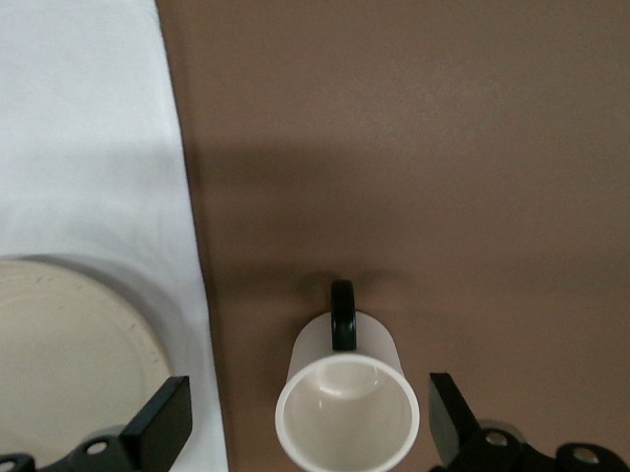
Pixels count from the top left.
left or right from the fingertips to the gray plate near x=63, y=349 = left
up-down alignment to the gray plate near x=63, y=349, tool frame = 6 centimetres down
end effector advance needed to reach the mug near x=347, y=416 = 16 centimetres
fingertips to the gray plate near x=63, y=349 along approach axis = 18 centimetres
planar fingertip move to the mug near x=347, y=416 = 2 centimetres to the right / 11 centimetres down
